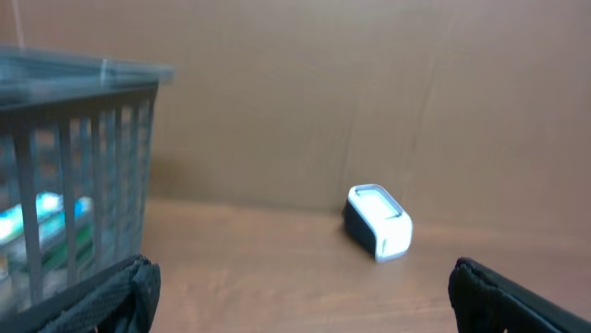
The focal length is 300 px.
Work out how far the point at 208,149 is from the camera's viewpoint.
About 24.9 inches.
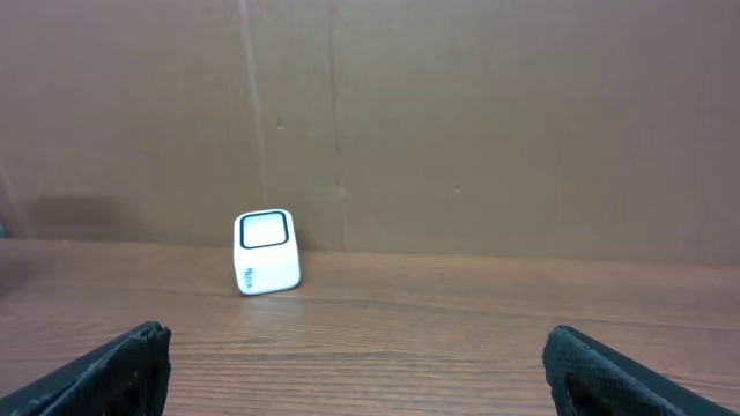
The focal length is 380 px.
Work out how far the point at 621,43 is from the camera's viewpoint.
About 19.6 inches.
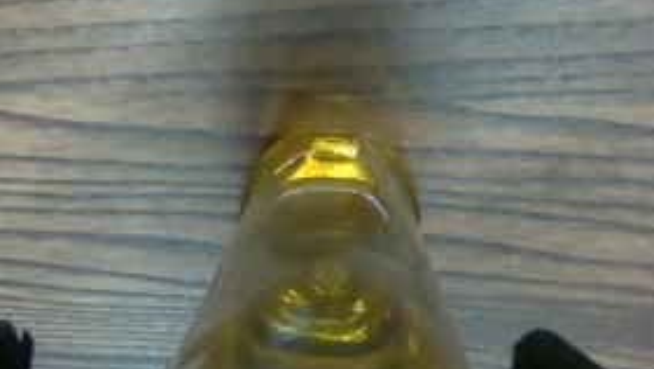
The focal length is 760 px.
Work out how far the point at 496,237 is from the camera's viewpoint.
About 8.1 inches.
